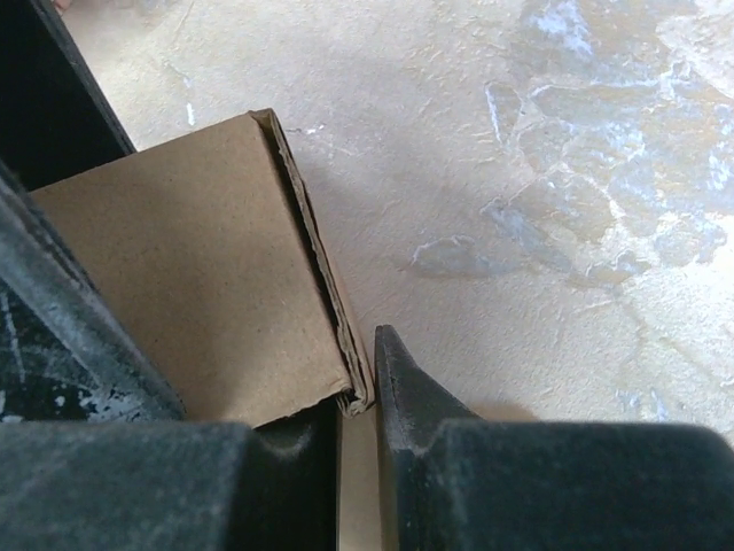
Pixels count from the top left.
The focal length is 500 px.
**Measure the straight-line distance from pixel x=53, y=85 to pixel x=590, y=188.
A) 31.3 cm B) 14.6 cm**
B

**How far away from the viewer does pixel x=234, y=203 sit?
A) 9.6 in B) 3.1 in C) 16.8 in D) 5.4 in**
B

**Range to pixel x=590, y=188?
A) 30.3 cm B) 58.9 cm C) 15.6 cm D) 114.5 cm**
C

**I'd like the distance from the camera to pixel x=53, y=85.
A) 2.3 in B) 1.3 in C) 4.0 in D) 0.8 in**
C

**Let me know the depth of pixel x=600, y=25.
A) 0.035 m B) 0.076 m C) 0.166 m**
C

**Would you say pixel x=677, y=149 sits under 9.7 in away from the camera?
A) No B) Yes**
B

